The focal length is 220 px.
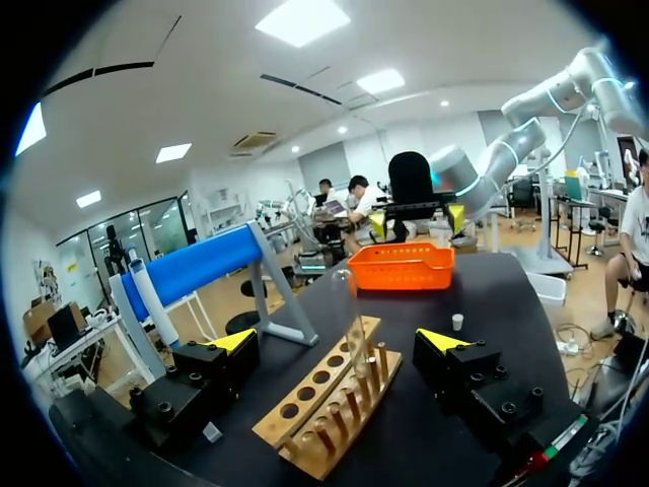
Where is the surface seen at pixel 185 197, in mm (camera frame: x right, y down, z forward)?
(-3906, -1479, 4485)

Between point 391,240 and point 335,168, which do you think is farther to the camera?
point 335,168

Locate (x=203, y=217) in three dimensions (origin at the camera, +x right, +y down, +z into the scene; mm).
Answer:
(-2900, -803, 4067)

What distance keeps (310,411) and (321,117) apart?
14.227 ft

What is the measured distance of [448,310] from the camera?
1.359 feet

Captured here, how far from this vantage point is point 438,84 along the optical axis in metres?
2.452

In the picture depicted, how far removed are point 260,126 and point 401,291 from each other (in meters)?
3.782

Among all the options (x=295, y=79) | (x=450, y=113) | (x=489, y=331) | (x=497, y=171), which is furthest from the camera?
(x=450, y=113)

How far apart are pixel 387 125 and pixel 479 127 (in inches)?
89.50

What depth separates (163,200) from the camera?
4.196 meters

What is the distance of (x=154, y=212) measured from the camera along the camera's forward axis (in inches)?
157.64

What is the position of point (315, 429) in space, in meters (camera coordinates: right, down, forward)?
(-0.020, 0.179, 0.165)

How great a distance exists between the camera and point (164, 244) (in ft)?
13.991

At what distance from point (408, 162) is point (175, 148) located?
3.805 metres

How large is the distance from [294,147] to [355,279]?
526.4 cm

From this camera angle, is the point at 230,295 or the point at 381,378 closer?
the point at 381,378

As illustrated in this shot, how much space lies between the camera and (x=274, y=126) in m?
3.331

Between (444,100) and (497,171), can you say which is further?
(444,100)

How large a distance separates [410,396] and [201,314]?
123.81 inches

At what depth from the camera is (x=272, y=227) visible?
356.9 centimetres

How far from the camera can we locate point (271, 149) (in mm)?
4307

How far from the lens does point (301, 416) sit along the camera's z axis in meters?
0.175

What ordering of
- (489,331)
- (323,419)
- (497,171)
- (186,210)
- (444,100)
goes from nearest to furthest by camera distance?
1. (323,419)
2. (489,331)
3. (497,171)
4. (444,100)
5. (186,210)
